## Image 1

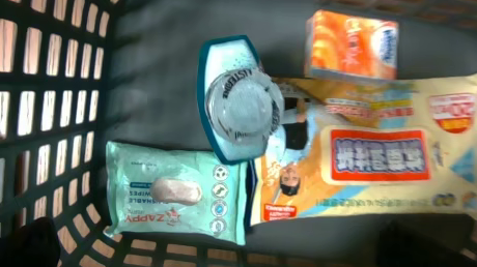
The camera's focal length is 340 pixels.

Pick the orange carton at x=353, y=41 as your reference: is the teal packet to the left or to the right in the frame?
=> left
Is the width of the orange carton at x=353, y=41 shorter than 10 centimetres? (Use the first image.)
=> Yes
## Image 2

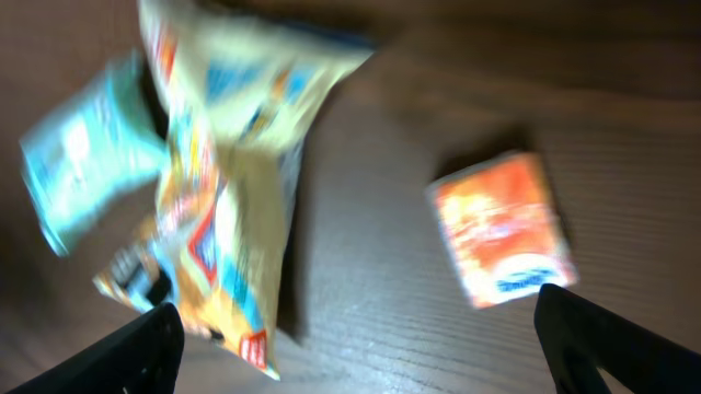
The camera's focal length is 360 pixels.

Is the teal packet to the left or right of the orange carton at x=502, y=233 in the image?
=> left
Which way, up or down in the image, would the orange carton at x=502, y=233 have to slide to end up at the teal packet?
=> up
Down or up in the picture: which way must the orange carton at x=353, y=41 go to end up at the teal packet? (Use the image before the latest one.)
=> down
